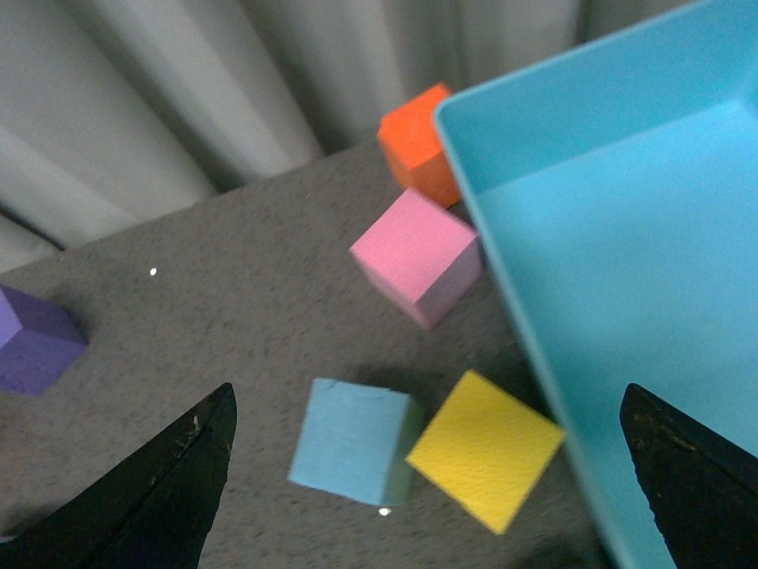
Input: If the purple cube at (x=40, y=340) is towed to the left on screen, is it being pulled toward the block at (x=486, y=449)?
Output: no
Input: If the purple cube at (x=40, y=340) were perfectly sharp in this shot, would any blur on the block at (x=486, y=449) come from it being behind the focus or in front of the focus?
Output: in front of the focus
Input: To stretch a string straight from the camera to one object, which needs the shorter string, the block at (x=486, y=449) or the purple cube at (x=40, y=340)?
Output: the block
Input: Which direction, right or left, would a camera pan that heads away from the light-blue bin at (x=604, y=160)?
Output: left
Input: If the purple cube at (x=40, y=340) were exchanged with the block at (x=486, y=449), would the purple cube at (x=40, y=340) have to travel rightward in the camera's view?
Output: yes
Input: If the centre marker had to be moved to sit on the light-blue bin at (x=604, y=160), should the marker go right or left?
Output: right
